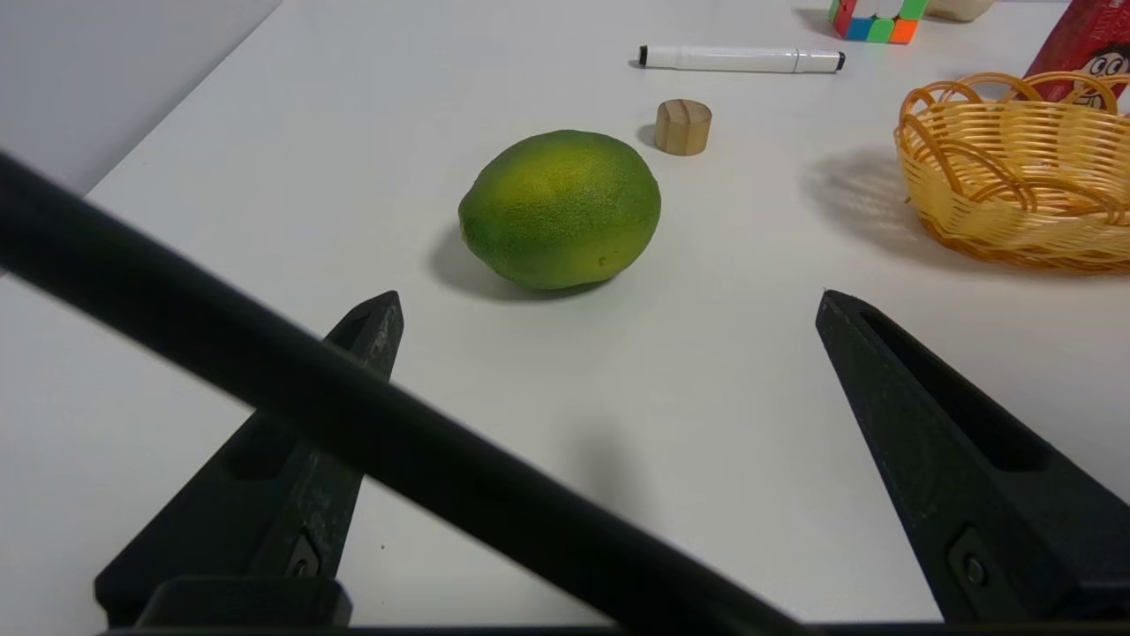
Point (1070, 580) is 110 mm above the table.
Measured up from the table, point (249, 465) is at 105 mm.
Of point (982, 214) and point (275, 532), point (982, 214) is lower.
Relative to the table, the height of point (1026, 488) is 108 mm.
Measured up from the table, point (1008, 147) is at 26 mm.
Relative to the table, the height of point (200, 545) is 109 mm.
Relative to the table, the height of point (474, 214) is 41 mm.
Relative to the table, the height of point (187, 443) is 0 mm.
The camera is 173 mm above the table.
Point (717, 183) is 0 mm above the table.
